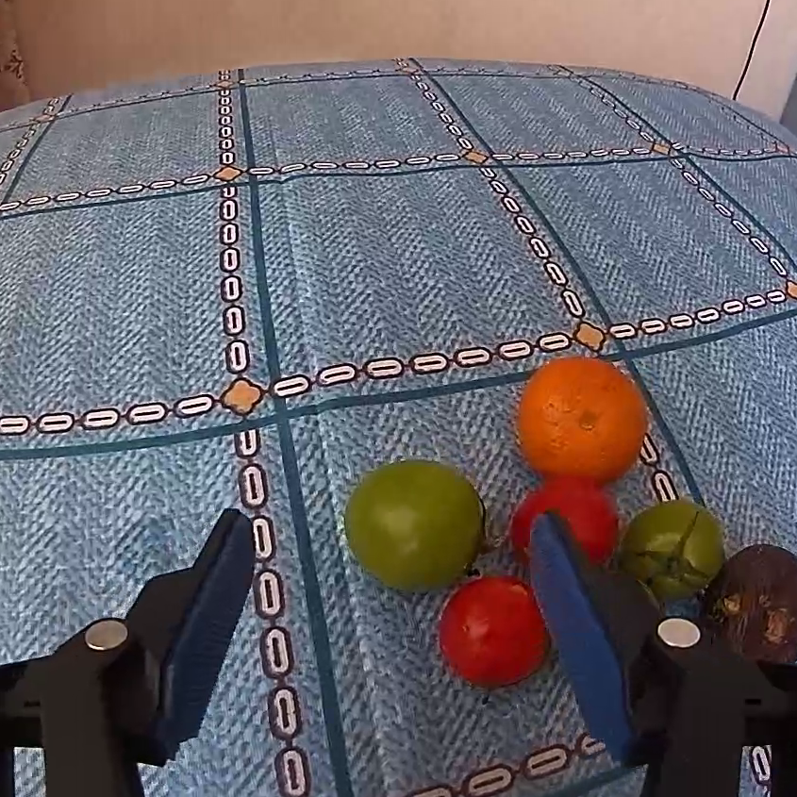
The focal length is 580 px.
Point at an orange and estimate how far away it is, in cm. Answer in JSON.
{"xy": [580, 423], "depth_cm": 15.1}
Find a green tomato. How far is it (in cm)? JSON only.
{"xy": [412, 517], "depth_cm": 13.0}
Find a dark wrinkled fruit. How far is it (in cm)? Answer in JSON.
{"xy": [758, 598], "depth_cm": 12.4}
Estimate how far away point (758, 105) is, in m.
1.12
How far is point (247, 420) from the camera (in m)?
0.18
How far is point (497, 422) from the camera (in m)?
0.18
